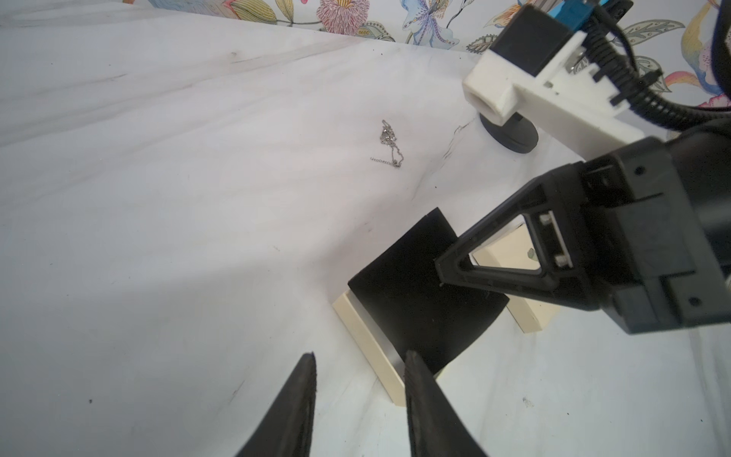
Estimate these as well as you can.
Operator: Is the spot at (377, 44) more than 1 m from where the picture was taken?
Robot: nope
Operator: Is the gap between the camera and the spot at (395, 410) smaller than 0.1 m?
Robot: nope
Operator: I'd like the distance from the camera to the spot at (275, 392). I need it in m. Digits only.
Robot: 0.170
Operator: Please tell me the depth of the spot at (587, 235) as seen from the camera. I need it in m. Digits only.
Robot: 0.117
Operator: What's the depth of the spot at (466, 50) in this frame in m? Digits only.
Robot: 0.601
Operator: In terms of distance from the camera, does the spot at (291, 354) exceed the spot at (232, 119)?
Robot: nope
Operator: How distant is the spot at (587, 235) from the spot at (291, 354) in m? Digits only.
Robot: 0.186
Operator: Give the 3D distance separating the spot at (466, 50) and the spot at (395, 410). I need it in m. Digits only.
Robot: 0.691
